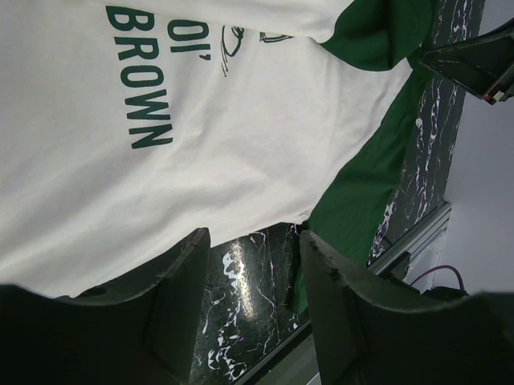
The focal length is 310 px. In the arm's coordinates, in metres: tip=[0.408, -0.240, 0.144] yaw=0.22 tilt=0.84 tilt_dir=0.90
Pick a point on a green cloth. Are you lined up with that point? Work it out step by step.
Green cloth: pixel (347, 216)
Where the gripper would land if lowered straight down: (149, 174)
Gap right in the picture ≈ 0.283 m
Gap up in the picture ≈ -0.121 m
Picture right, in the arm's axes = (cos(yaw), sin(yaw)) = (cos(0.22), sin(0.22)) = (0.976, 0.218)
Picture up, in the arm's axes = (-sin(yaw), cos(yaw)) = (-0.218, 0.976)
Move = gap right × picture right + gap up × picture up = 0.283 × (0.976, 0.218) + (-0.121) × (-0.218, 0.976) = (0.303, -0.056) m
Goal = tip + move = (0.408, -0.240) + (0.303, -0.056) = (0.711, -0.296) m
Length of the move = √(0.303² + (-0.056)²) = 0.308 m
Lined up (within 0.02 m)? 0.308 ≥ 0.02, so no
